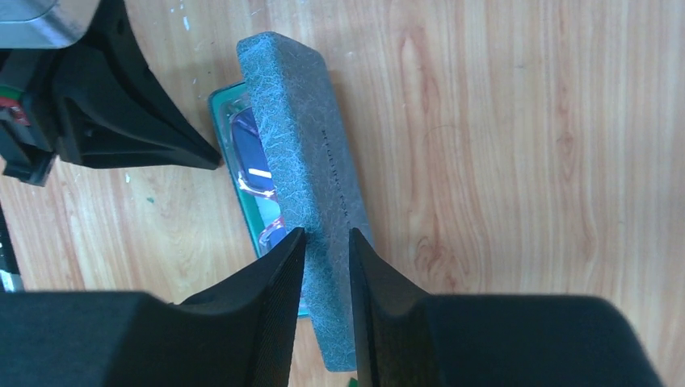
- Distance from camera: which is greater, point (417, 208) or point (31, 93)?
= point (417, 208)
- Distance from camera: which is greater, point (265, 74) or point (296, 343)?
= point (296, 343)
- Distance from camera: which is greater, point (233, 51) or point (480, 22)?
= point (233, 51)
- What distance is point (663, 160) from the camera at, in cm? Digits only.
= 18.9
